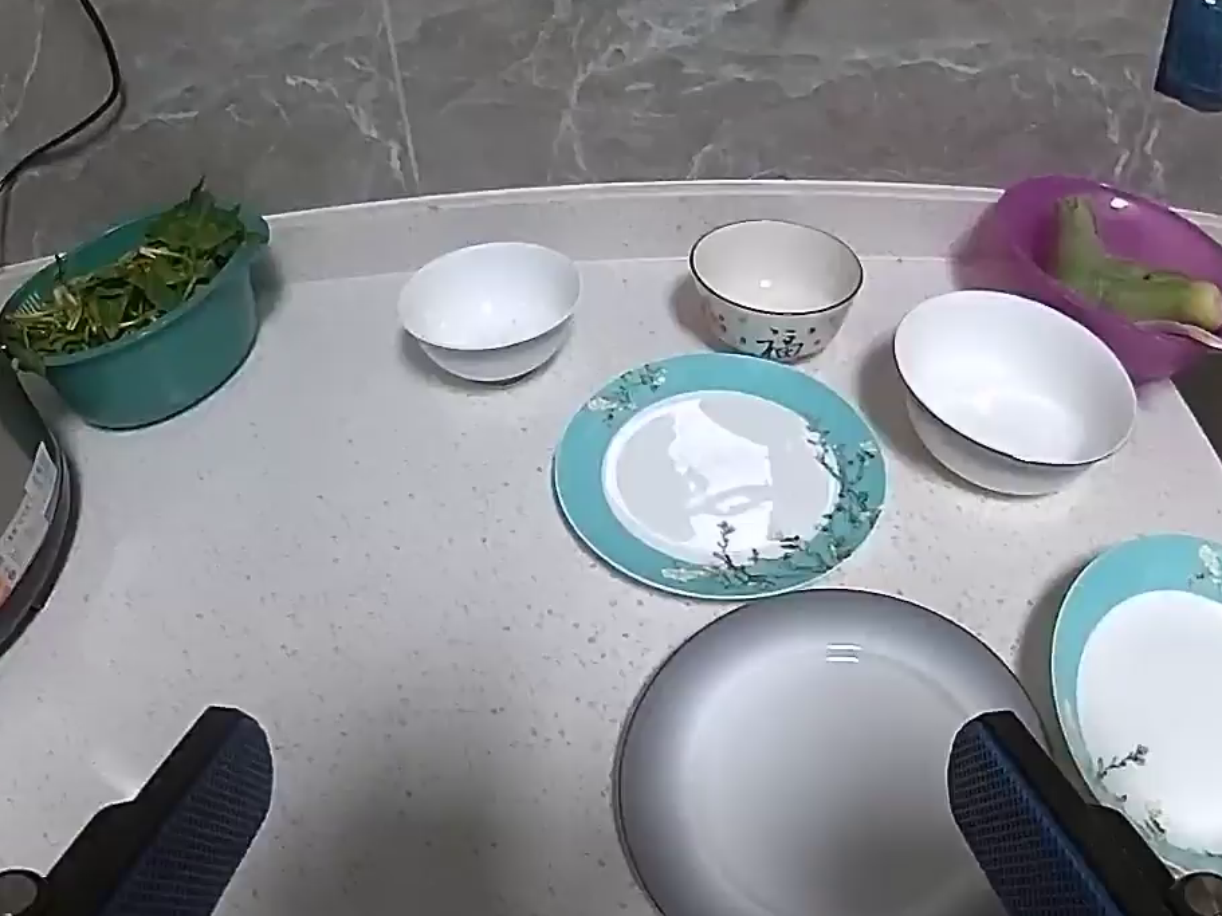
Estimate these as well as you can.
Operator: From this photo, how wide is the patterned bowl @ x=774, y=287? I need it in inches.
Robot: 4.7 in
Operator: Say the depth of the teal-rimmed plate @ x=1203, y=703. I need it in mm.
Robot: 374 mm
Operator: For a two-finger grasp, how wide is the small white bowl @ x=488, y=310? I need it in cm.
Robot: 12.5 cm
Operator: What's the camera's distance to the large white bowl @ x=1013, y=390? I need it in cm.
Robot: 54.7 cm
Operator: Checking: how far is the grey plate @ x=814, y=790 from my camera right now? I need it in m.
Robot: 0.364 m
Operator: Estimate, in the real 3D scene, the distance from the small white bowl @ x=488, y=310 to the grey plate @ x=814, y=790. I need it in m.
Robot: 0.411 m
